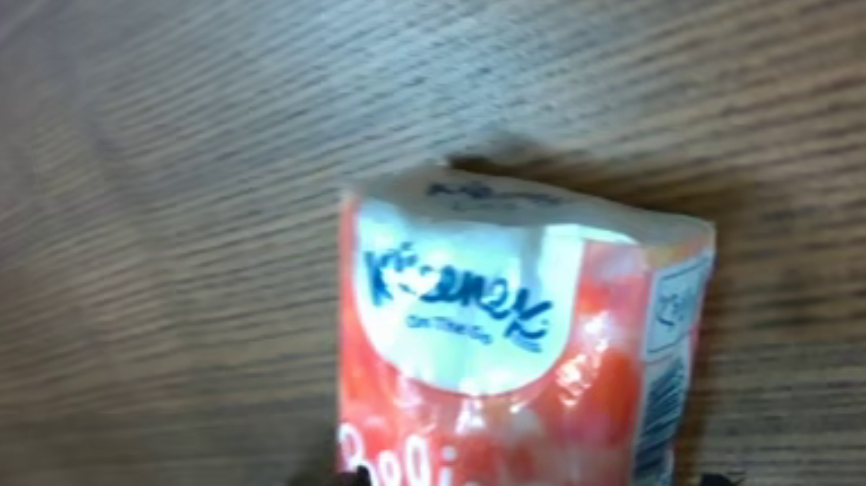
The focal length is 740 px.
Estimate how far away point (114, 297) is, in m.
0.194
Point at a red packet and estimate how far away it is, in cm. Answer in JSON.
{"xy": [525, 285], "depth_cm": 9.7}
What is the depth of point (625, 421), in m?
0.099
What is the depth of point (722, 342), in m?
0.119
